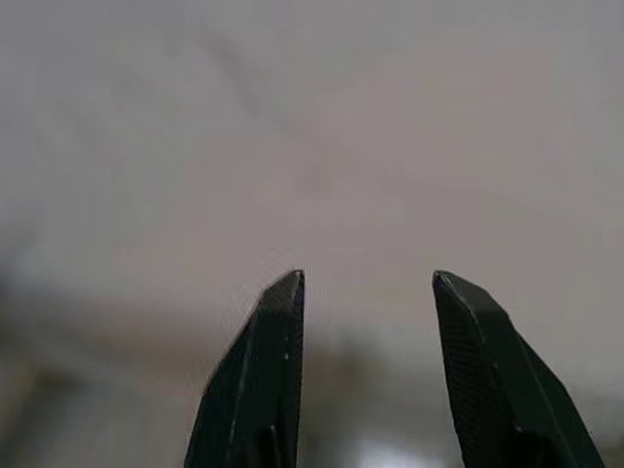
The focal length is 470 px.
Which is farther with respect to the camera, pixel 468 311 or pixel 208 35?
pixel 208 35

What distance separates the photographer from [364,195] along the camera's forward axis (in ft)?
1.09

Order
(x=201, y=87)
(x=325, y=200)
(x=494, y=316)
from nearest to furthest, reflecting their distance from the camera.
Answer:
(x=494, y=316) → (x=325, y=200) → (x=201, y=87)

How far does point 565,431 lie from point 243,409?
4.7 cm

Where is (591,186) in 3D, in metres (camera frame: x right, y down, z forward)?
(0.194, -0.033, 0.320)

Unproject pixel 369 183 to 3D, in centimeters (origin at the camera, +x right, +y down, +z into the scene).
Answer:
(4.1, -3.6, 33.7)

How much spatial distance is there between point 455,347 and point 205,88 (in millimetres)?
350

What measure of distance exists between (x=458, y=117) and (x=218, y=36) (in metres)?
0.22

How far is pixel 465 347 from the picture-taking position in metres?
0.09

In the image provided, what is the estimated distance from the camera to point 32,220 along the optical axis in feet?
1.17

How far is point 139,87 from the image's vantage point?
0.40 meters

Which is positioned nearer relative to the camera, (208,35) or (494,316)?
(494,316)

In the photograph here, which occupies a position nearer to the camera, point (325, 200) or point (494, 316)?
point (494, 316)

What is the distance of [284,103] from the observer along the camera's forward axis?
37.5 centimetres

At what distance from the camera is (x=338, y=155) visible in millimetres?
350

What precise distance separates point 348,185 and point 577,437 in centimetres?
28.0

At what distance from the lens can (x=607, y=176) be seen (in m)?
0.32

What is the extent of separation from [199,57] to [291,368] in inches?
14.96

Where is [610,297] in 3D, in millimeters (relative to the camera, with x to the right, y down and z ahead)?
(186, 40, 286)

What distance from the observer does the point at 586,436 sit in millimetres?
66

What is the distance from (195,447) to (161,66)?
1.302 feet

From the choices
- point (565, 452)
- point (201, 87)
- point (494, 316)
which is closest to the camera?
point (565, 452)

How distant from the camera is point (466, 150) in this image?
13.43 inches
